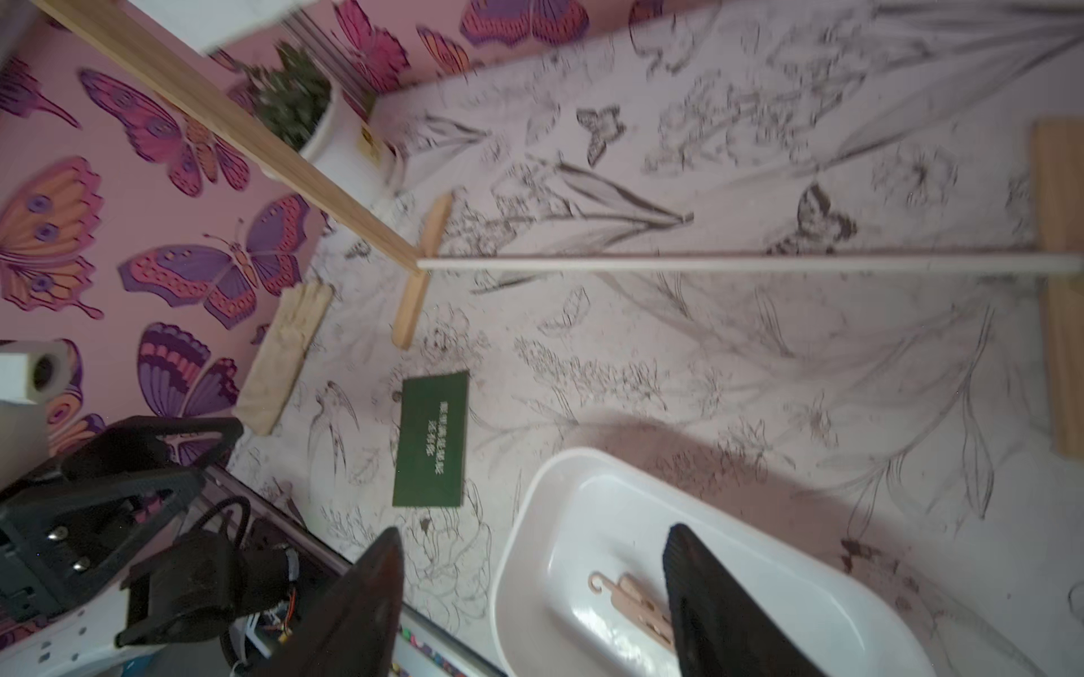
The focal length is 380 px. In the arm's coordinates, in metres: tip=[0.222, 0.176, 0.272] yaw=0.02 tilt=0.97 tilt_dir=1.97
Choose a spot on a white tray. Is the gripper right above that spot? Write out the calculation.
White tray: pixel (596, 518)
Going straight down, the gripper lands at: (688, 521)
Gap right in the picture ≈ -0.076 m
Gap up in the picture ≈ 0.002 m
Picture right, in the arm's axes = (cos(yaw), sin(yaw)) = (cos(0.02), sin(0.02)) = (1.000, 0.020)
Picture up, in the arm's axes = (-sin(yaw), cos(yaw)) = (-0.020, 1.000)
Move = gap right × picture right + gap up × picture up = -0.076 × (1.000, 0.020) + 0.002 × (-0.020, 1.000) = (-0.076, 0.000) m
Target = tip + move = (0.222, 0.176) + (-0.076, 0.000) = (0.146, 0.176) m
Length of the move = √((-0.076)² + 0.000²) = 0.076 m
Lined up (within 0.02 m)? 0.076 ≥ 0.02, so no
